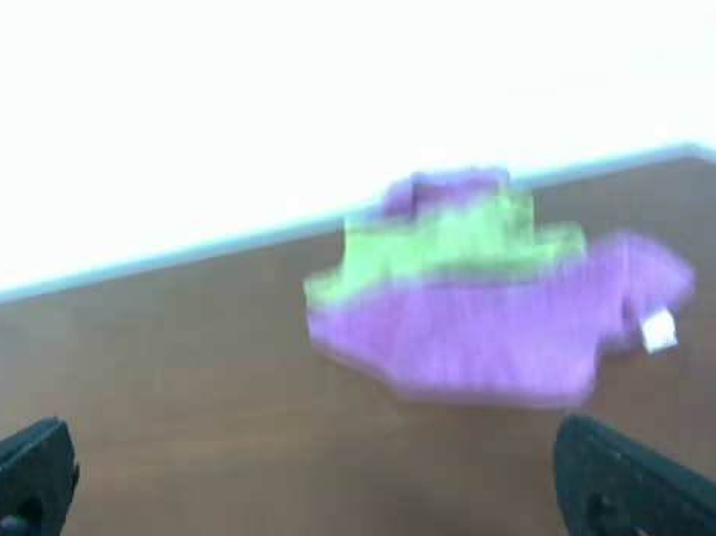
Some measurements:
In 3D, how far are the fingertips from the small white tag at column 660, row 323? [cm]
38 cm.
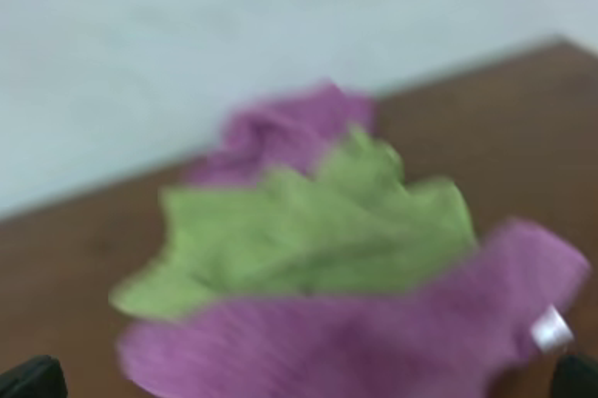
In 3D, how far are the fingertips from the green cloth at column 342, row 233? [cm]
25 cm.
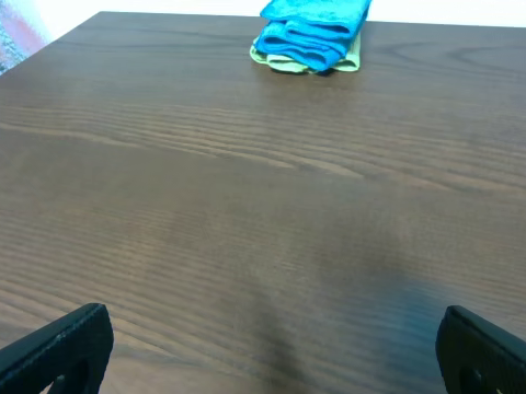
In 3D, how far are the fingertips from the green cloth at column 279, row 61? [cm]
40 cm.
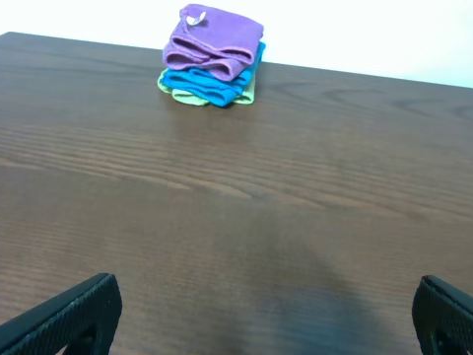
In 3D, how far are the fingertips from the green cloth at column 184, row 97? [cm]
40 cm.
